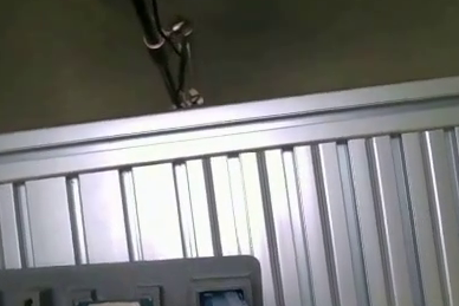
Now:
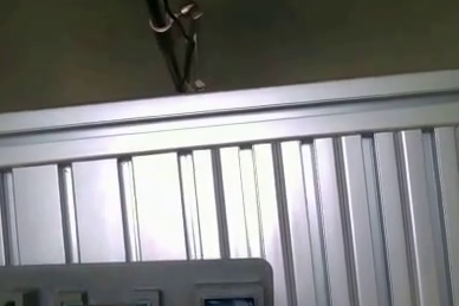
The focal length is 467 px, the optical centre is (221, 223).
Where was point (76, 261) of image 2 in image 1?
[84, 262]
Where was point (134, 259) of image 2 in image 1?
[136, 259]
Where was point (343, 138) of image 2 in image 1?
[321, 145]
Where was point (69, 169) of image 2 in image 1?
[76, 180]
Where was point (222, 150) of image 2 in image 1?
[213, 159]
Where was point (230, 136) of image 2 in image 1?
[220, 146]
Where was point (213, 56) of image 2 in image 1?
[206, 63]
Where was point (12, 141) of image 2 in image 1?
[24, 156]
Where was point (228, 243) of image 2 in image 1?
[221, 243]
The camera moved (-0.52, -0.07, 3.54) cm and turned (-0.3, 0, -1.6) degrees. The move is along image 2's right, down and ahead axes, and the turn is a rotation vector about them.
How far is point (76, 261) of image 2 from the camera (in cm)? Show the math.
In image 1: (84, 262)
Lens distortion: small
With the camera's turn undone = (84, 262) rotated by (0.3, 0, 1.6) degrees = (83, 256)
Shift in x = 83 − 76 = 7 px, too small to triangulate
Estimated depth ≈ 29.9 cm
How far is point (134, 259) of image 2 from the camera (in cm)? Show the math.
In image 1: (136, 259)
Lens distortion: small
With the camera's turn undone = (136, 259) rotated by (0.3, 0, 1.6) degrees = (135, 254)
Shift in y = 254 − 259 = -5 px, too small to triangulate
Estimated depth ≈ 29.8 cm
